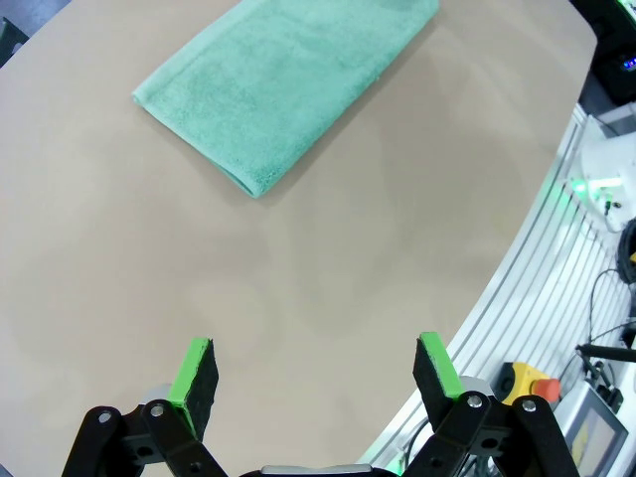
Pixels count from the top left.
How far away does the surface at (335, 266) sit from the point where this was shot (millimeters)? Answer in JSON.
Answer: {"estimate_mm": 333}
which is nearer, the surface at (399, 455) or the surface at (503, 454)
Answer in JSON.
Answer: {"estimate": "surface at (503, 454)"}
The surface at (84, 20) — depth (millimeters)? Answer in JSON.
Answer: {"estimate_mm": 289}
